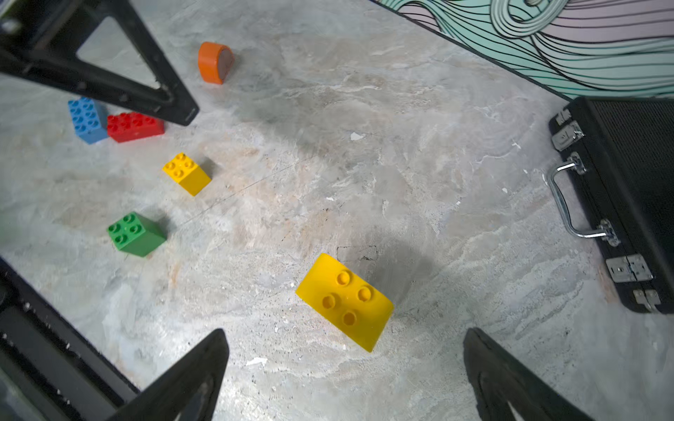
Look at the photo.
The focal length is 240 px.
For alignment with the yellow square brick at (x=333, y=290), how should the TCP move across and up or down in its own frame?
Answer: 7 mm left, 26 mm down
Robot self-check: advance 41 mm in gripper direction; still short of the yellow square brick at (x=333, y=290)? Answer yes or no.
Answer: yes
